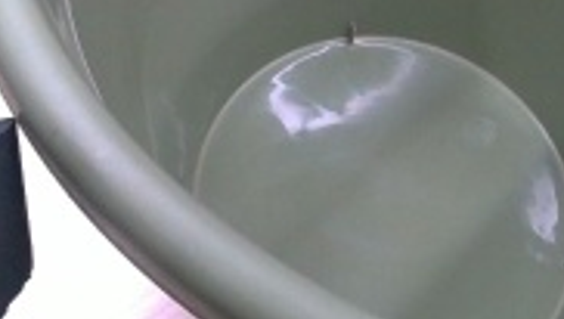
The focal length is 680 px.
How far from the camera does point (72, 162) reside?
8.0 cm

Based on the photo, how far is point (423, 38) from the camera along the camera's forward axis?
0.667ft

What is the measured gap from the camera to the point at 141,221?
7.7 centimetres

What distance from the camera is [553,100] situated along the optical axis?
0.196m

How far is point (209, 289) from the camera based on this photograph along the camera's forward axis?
7.5 centimetres

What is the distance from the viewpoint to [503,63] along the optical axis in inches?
7.89

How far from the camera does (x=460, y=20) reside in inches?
7.86

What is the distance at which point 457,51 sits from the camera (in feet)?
0.667

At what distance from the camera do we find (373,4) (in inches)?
7.83
